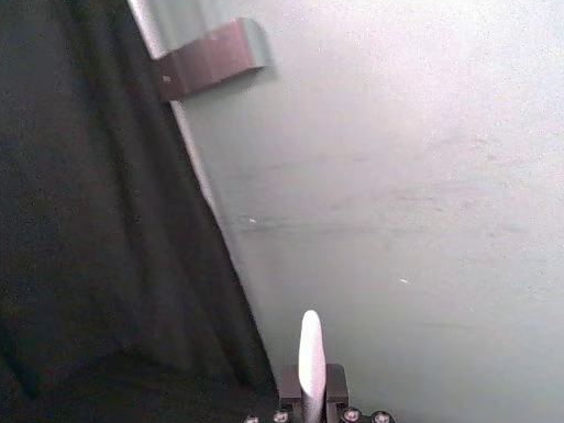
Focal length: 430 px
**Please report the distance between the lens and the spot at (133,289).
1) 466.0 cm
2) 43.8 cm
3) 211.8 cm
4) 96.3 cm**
4

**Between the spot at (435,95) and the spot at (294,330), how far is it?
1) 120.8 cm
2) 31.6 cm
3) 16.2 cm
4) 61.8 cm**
4

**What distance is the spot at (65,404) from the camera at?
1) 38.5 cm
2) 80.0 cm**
2

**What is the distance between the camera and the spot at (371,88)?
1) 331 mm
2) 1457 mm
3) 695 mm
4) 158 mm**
3

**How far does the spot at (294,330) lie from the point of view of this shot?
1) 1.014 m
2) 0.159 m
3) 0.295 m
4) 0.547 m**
1

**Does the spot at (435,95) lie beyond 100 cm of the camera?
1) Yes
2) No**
2

